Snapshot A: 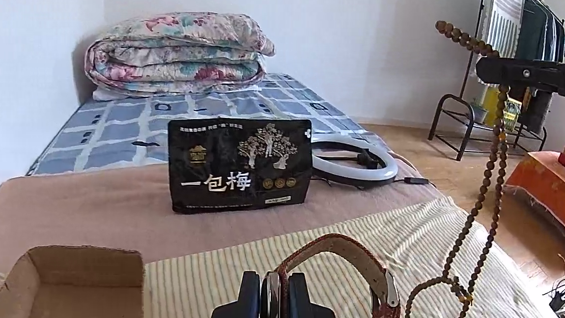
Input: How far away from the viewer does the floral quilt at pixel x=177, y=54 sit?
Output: 1008 mm.
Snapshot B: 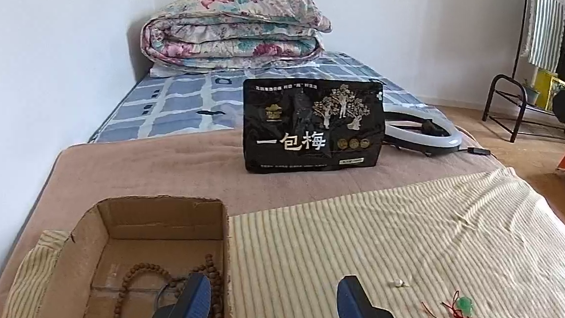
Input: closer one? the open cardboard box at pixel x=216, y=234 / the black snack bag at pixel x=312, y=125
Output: The open cardboard box.
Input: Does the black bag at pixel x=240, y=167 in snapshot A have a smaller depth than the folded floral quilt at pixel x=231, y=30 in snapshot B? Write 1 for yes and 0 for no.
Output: 1
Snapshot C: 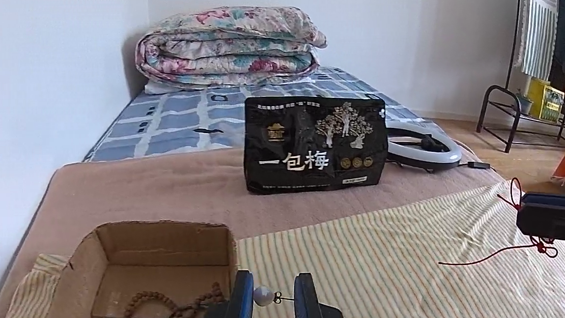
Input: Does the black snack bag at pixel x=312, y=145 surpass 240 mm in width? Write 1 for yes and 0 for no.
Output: 0
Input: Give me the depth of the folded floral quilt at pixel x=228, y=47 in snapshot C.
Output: 1030 mm.
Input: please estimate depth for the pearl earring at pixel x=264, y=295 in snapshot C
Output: 118 mm.
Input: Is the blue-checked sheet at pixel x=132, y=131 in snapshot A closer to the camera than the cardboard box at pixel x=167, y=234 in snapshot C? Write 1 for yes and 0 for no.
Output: 0
